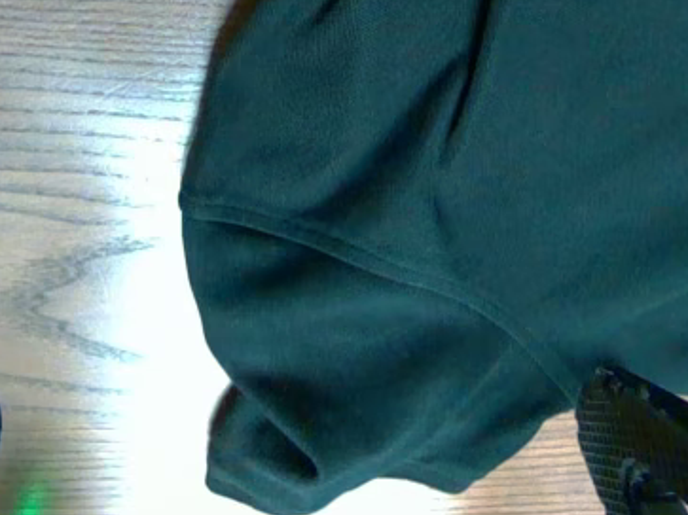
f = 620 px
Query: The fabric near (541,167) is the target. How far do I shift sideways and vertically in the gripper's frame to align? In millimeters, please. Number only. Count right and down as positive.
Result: [92, 21]
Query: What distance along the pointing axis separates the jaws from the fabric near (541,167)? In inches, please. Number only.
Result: 5.3
